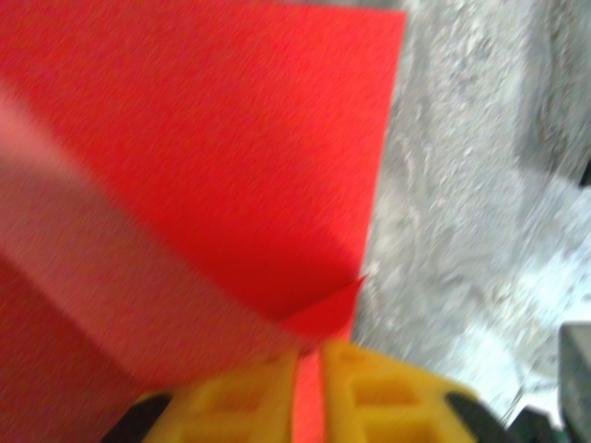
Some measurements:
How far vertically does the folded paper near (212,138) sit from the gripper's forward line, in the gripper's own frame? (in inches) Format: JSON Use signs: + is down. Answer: {"down_in": -2.3}
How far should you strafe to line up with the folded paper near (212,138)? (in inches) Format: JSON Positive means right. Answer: {"right_in": -0.6}
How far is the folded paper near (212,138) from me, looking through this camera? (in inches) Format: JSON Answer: {"estimate_in": 2.1}
